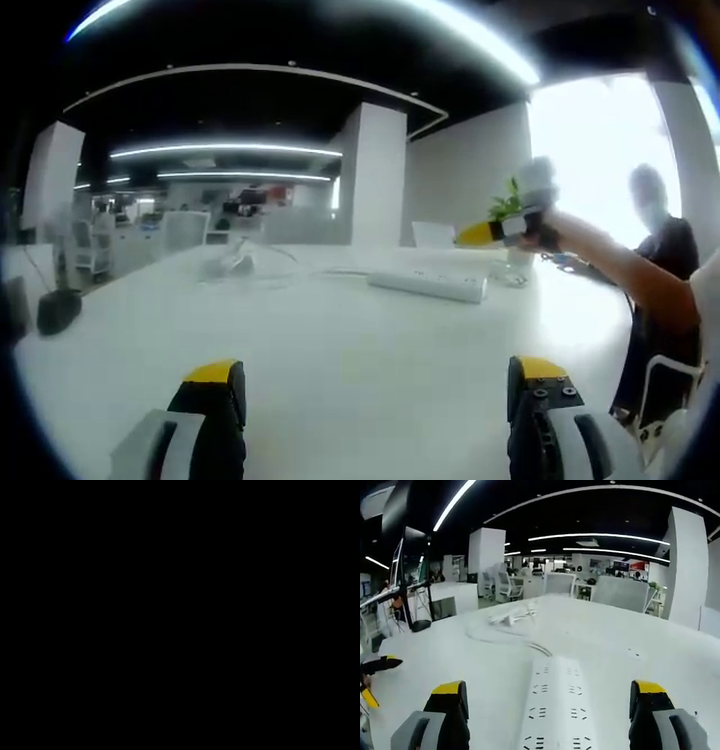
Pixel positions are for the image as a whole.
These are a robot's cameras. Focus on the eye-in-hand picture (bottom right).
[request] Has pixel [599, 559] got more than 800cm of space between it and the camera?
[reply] no
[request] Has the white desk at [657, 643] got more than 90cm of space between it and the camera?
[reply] no
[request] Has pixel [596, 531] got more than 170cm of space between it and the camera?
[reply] yes
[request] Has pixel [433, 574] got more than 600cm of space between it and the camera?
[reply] no
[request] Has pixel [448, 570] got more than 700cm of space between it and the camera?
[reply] no
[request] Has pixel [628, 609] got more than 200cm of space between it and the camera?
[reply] no
